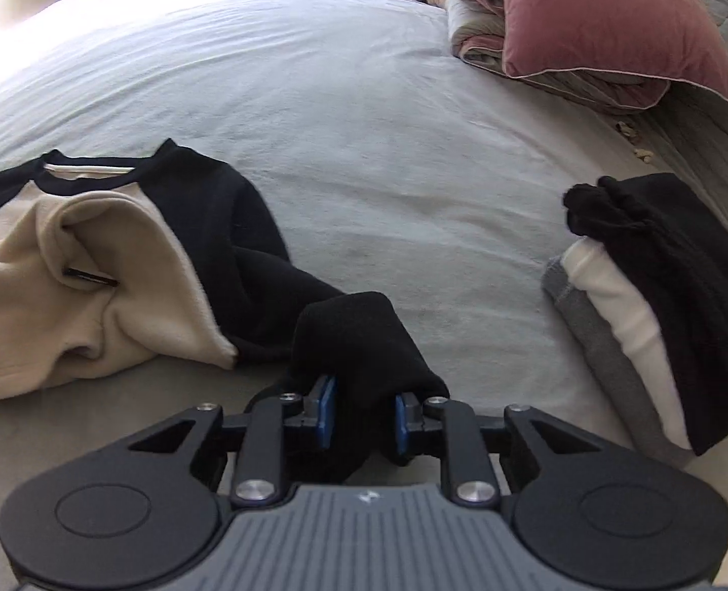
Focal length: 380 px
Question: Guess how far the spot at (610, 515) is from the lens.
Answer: Estimated at 43 mm.

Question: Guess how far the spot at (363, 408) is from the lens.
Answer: Estimated at 128 mm.

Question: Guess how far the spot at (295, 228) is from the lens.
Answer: Estimated at 264 mm.

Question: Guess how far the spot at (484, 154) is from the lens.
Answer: Estimated at 371 mm.

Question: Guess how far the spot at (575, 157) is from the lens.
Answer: Estimated at 421 mm.

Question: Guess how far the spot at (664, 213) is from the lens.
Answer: Estimated at 187 mm.

